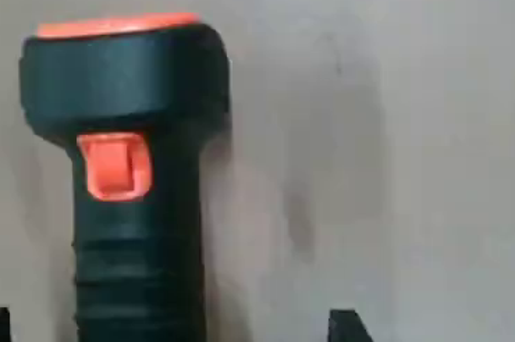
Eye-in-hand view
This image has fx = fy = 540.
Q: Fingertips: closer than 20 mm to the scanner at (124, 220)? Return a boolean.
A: False
